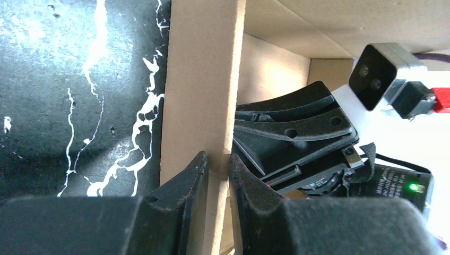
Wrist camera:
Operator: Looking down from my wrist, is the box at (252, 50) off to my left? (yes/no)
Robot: No
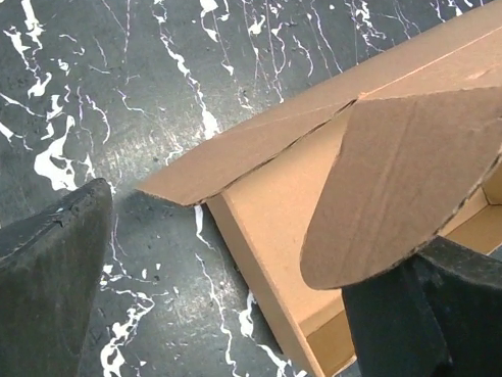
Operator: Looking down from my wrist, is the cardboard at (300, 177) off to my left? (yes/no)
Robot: No
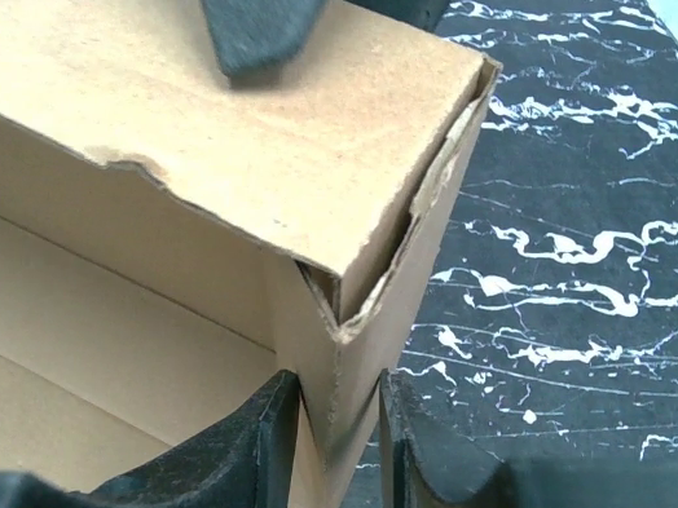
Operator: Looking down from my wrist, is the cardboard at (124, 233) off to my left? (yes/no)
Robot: Yes
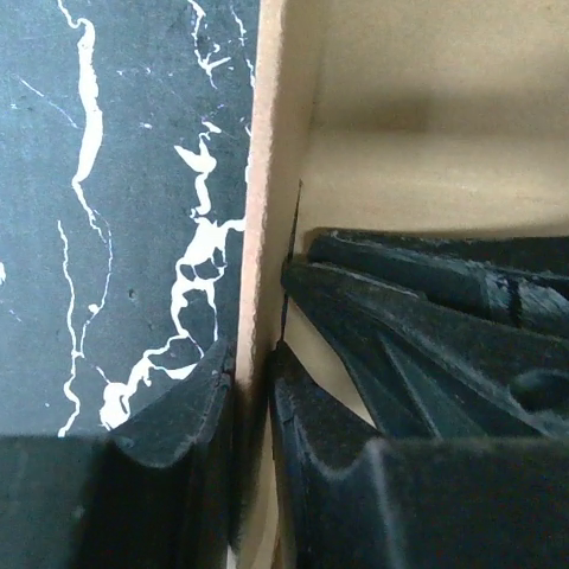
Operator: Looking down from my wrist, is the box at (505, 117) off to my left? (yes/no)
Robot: No
